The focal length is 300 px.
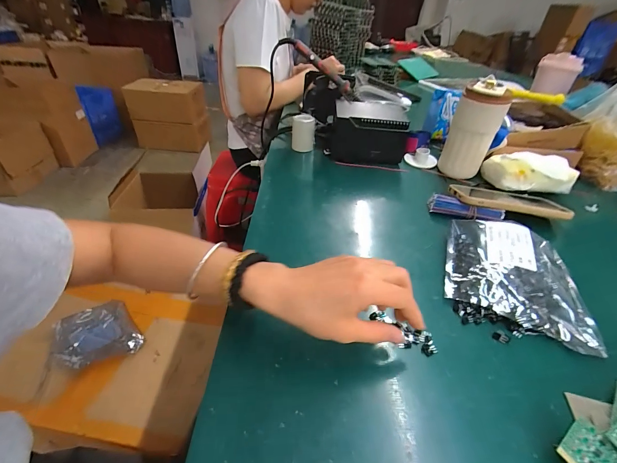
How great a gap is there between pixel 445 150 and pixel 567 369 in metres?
0.397

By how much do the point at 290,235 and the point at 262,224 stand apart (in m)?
0.045

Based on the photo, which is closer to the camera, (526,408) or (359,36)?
(526,408)

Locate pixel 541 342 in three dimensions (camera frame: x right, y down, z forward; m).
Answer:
(0.236, 0.112, 0.302)

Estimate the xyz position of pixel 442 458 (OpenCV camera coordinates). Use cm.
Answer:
(9.7, 16.4, 21.6)

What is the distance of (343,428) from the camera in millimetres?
228

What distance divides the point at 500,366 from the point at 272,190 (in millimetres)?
383

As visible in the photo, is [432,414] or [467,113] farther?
[467,113]

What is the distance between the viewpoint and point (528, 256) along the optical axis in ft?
1.162

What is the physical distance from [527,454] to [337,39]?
4.743 feet

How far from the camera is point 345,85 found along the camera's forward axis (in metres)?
0.649

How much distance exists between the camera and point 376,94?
1051 mm

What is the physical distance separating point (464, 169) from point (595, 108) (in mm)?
318

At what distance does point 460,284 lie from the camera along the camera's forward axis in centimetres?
34.5

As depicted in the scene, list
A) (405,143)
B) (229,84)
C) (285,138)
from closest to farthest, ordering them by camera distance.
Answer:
(405,143)
(285,138)
(229,84)

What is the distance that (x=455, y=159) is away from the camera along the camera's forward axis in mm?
559

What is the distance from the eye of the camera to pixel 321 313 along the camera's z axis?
0.231 m

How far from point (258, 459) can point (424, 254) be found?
0.298 metres

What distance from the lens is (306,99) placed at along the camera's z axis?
80.2cm

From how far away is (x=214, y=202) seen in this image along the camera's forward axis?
3.954 ft

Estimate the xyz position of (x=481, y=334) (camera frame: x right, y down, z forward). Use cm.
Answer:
(17.8, 10.6, 30.8)

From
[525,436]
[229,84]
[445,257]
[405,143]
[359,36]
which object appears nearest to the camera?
[525,436]

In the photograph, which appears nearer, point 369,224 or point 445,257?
point 445,257
